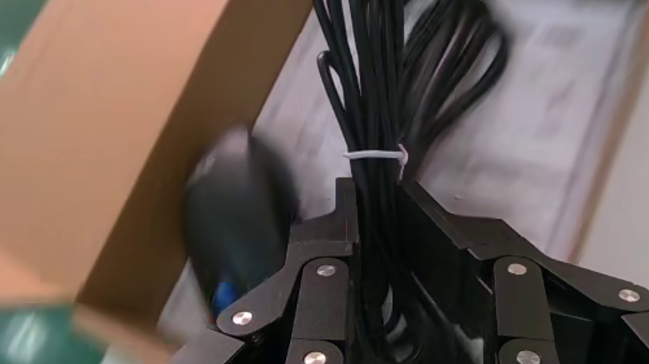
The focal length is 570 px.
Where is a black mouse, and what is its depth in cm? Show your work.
Pixel: (239, 191)
Endpoints: (187, 247), (290, 174)
Size in the image = √((290 - 187)² + (247 - 174)²) = 126 px
Actual size ≈ 6.0 cm
Depth = focal length · actual size / size in the image = 570 · 6.0 / 126 = 27.1 cm
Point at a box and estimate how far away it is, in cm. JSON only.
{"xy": [163, 33], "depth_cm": 29.3}
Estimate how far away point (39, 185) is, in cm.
28.5
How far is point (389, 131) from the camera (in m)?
0.156
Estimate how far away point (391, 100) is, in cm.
15.6
